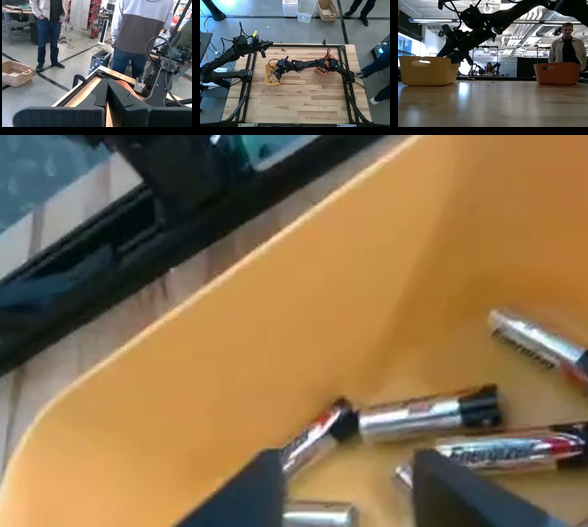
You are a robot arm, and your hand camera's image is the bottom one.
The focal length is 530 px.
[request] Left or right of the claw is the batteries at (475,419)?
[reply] right
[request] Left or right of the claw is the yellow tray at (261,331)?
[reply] left
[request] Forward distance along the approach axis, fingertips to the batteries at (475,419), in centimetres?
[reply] 6.4 centimetres
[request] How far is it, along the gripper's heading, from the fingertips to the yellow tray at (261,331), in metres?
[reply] 0.080 metres
